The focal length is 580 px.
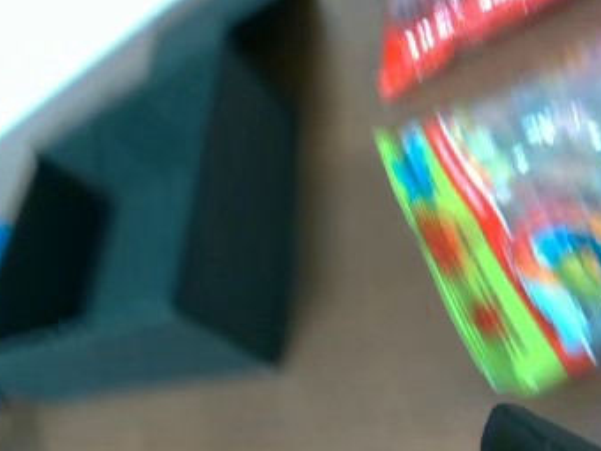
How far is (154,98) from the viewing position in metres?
0.377

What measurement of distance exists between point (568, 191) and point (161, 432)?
0.745 ft

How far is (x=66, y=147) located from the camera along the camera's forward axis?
419 millimetres

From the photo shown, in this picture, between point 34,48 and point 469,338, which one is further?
point 34,48

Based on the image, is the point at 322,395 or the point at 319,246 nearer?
the point at 322,395

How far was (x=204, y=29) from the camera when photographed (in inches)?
21.30

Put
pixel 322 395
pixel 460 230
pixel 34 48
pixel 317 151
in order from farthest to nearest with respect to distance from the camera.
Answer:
pixel 34 48
pixel 317 151
pixel 322 395
pixel 460 230

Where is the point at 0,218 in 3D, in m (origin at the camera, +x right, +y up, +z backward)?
(-0.346, 0.009, -0.616)

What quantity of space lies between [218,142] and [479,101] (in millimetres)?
130

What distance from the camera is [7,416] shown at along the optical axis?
402 mm

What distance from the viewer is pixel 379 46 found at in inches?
14.64

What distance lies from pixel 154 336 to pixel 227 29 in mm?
332

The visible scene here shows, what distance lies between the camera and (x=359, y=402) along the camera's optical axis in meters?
0.252

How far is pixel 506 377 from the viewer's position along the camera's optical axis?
207 millimetres

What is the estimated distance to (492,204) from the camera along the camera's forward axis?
0.794 feet

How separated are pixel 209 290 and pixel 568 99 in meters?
0.165

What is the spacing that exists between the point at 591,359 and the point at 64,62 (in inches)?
28.11

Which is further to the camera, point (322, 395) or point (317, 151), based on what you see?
point (317, 151)

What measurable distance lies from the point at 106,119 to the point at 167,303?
211 mm

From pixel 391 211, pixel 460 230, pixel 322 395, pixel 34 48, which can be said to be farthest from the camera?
pixel 34 48

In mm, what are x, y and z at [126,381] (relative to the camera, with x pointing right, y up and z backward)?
(-101, -91, -319)

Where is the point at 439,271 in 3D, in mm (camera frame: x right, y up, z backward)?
(53, -18, -240)

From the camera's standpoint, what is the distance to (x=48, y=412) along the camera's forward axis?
375 millimetres
